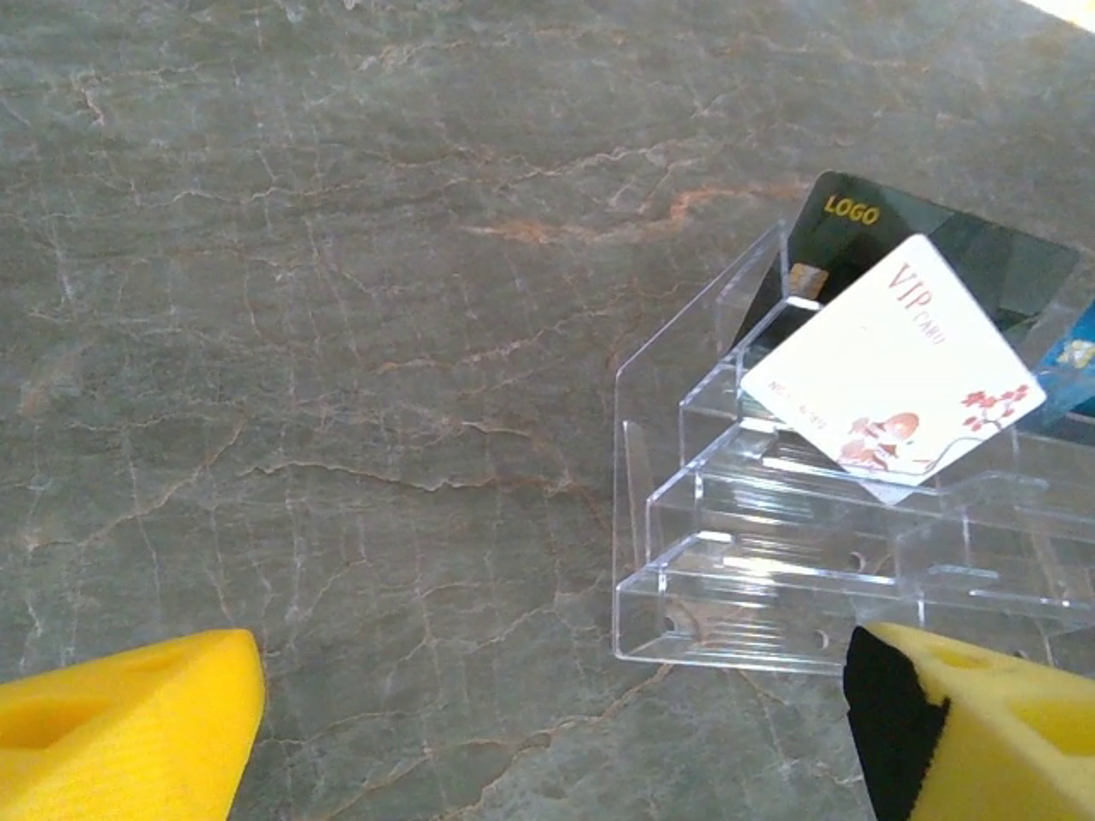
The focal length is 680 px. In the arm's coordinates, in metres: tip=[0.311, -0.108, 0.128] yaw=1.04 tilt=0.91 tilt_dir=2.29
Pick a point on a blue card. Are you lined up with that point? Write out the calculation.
Blue card: pixel (1070, 368)
Going straight down, the gripper lands at: (402, 679)
Offset right in the picture ≈ 0.181 m
Offset up in the picture ≈ 0.087 m
Picture right, in the arm's axes = (cos(yaw), sin(yaw)) = (cos(1.04), sin(1.04)) = (0.506, 0.862)
Picture up, in the arm's axes = (-sin(yaw), cos(yaw)) = (-0.862, 0.506)
Move = offset right × picture right + offset up × picture up = 0.181 × (0.506, 0.862) + 0.087 × (-0.862, 0.506) = (0.017, 0.200) m
Goal = tip + move = (0.311, -0.108) + (0.017, 0.200) = (0.328, 0.092) m
Distance to move = √(0.017² + 0.200²) = 0.201 m
Lined up (within 0.02 m)? 0.201 ≥ 0.02, so no
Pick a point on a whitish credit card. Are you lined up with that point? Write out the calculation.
Whitish credit card: pixel (899, 380)
Going straight down, the gripper lands at: (402, 679)
Offset right in the picture ≈ 0.114 m
Offset up in the picture ≈ 0.074 m
Picture right, in the arm's axes = (cos(yaw), sin(yaw)) = (cos(1.04), sin(1.04)) = (0.506, 0.862)
Picture up, in the arm's axes = (-sin(yaw), cos(yaw)) = (-0.862, 0.506)
Move = offset right × picture right + offset up × picture up = 0.114 × (0.506, 0.862) + 0.074 × (-0.862, 0.506) = (-0.006, 0.136) m
Goal = tip + move = (0.311, -0.108) + (-0.006, 0.136) = (0.305, 0.028) m
Distance to move = √((-0.006)² + 0.136²) = 0.136 m
Lined up (within 0.02 m)? 0.136 ≥ 0.02, so no
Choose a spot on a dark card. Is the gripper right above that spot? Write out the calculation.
Dark card: pixel (1001, 259)
Going straight down, the gripper lands at: (402, 679)
Offset right in the picture ≈ 0.136 m
Offset up in the picture ≈ 0.104 m
Picture right, in the arm's axes = (cos(yaw), sin(yaw)) = (cos(1.04), sin(1.04)) = (0.506, 0.862)
Picture up, in the arm's axes = (-sin(yaw), cos(yaw)) = (-0.862, 0.506)
Move = offset right × picture right + offset up × picture up = 0.136 × (0.506, 0.862) + 0.104 × (-0.862, 0.506) = (-0.021, 0.170) m
Goal = tip + move = (0.311, -0.108) + (-0.021, 0.170) = (0.290, 0.062) m
Distance to move = √((-0.021)² + 0.170²) = 0.171 m
Lined up (within 0.02 m)? 0.171 ≥ 0.02, so no
